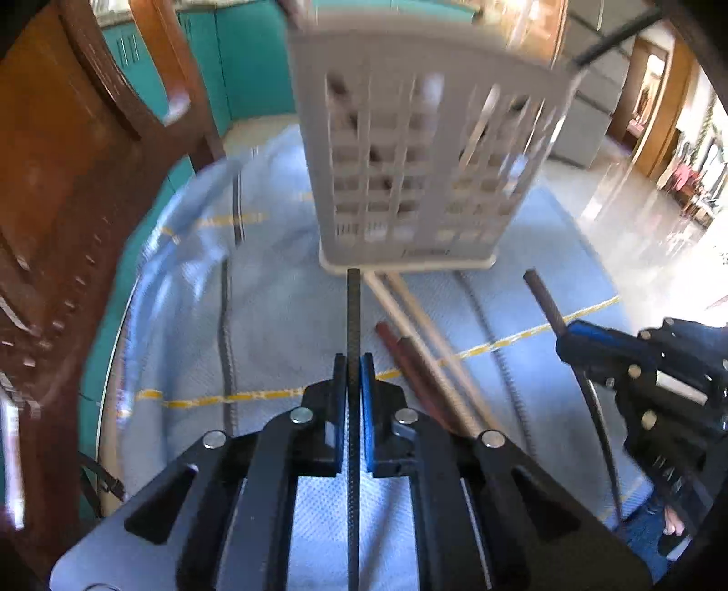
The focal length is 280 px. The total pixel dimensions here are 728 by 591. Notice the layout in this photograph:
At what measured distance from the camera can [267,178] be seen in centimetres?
22.3

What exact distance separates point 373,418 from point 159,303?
0.153 metres

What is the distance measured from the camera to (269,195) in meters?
0.210

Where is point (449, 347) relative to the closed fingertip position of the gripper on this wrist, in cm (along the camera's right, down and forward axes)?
(5.3, -0.6, 1.4)

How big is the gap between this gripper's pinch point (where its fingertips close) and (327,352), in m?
0.018

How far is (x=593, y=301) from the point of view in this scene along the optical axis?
159 millimetres

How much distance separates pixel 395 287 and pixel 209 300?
11.3cm

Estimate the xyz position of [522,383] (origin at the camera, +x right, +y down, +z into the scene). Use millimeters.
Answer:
(96, 50, 132)

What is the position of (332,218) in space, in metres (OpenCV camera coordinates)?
(-0.010, -0.037, 0.134)

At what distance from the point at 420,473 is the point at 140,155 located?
0.231 metres

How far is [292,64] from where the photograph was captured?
6.6 cm

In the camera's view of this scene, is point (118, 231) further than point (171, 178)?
No

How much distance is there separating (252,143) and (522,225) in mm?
1224

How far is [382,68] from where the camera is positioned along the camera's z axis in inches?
2.70

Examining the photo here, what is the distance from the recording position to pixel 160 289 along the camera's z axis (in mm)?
155

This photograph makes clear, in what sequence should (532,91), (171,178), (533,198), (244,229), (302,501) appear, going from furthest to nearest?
(171,178)
(533,198)
(244,229)
(302,501)
(532,91)

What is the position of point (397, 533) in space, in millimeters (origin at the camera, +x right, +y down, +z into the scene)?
(21, 110, 92)

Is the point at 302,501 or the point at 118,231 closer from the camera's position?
the point at 302,501

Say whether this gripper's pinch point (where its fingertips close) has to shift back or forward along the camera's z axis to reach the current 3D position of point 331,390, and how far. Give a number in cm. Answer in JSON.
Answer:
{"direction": "back", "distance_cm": 3.7}

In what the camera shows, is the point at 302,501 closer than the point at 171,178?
Yes

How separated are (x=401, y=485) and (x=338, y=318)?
0.309ft

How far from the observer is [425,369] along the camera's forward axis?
0.444 feet

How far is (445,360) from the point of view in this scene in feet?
0.461

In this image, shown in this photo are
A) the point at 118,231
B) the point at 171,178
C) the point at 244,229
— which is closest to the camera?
the point at 118,231

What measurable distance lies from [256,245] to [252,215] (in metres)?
0.032

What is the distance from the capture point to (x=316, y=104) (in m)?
0.080

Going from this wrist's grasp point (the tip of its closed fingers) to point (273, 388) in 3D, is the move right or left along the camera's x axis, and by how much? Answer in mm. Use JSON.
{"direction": "left", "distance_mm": 39}
